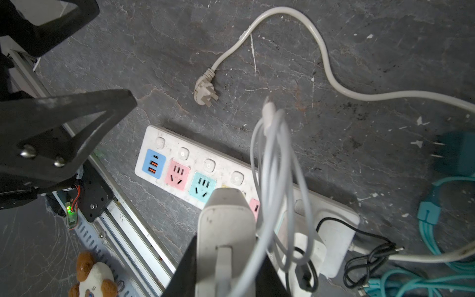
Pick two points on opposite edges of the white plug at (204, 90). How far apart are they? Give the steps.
Real span: about 4.5 cm
Edge pixels: (202, 75), (207, 106)
Span in the image = sqrt((207 - 202)^2 + (106 - 75)^2) = 31 px
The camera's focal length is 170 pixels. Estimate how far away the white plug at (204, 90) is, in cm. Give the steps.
Depth = focal length * real span / span in the image = 170 * 4.5 / 31 = 24.7 cm
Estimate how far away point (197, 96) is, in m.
0.24
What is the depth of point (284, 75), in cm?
23.2
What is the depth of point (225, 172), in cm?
22.2
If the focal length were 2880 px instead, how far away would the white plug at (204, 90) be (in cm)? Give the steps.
Depth = focal length * real span / span in the image = 2880 * 4.5 / 31 = 418.1 cm
